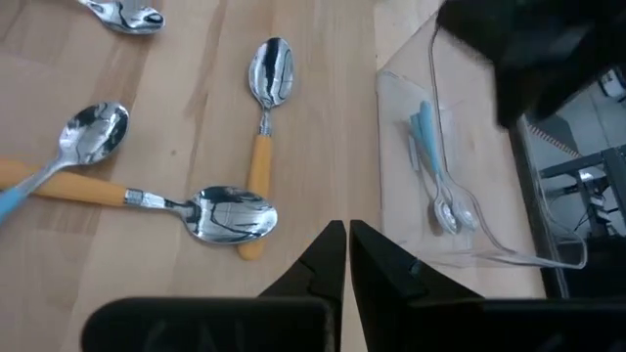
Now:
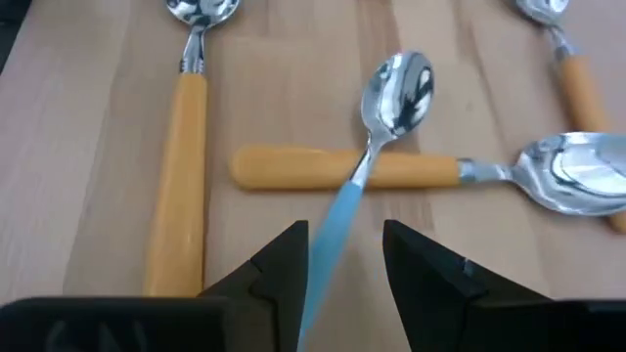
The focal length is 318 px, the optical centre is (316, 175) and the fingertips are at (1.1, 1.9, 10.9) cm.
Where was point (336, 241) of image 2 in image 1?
out of view
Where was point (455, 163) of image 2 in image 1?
[125, 191]
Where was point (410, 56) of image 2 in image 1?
[117, 106]
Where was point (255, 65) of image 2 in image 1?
out of view
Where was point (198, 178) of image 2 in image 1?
out of view
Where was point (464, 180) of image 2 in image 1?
[129, 204]
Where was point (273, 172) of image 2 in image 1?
out of view
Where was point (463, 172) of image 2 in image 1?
[129, 198]
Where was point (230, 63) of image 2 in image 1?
out of view
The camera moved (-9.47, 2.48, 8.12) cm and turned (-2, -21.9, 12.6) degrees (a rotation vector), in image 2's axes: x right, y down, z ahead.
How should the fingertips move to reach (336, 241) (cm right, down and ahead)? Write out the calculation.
Same point in image 1: out of view, so can't triangulate
Depth by eye ≈ 12.8 cm
Right of the camera = (x - centre x) × depth / focal length = (336 - 316) × 12.8 / 318 = 0.8 cm
Down from the camera = (y - centre y) × depth / focal length = (241 - 175) × 12.8 / 318 = 2.7 cm
From the fingertips = (right, down, depth) - fingertips = (0.8, 2.7, 12.8) - (1.1, 1.9, 10.9) = (-0.3, 0.8, 1.9) cm
Between the fingers? maybe
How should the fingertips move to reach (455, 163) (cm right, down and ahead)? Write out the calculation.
Same point in image 1: (125, 191)
Lens distortion: small
With the camera's turn undone = (125, 191) rotated by (2, 21.9, -12.6) degrees = (270, 202)
Shift in x = 270 - 455 = -185 px
Pixels from centre = 270 - 316 = -46 px
Depth = (focal length × move right - pixels from centre × move ahead) / shift = (318 × (-9.47) - (-46) × 8.12) / (-185) = (-3011.46 - (-373.52)) / (-185) = -2637.94 / (-185) = 14.3 cm
Right of the camera = (x - centre x) × depth / focal length = (455 - 316) × 14.3 / 318 = 6.3 cm
Down from the camera = (y - centre y) × depth / focal length = (163 - 175) × 14.3 / 318 = -0.5 cm
From the fingertips = (right, down, depth) - fingertips = (6.3, -0.5, 14.3) - (1.1, 1.9, 10.9) = (5.2, -2.4, 3.4) cm
Between the fingers? no
